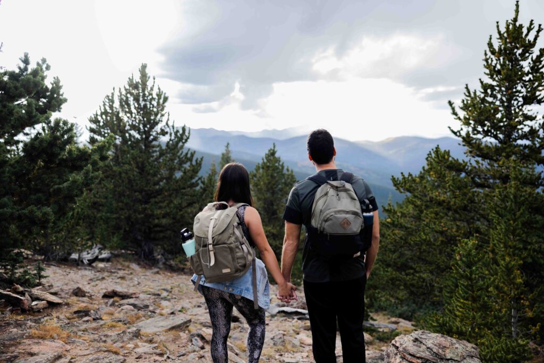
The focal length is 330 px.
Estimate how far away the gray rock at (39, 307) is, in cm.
668.4
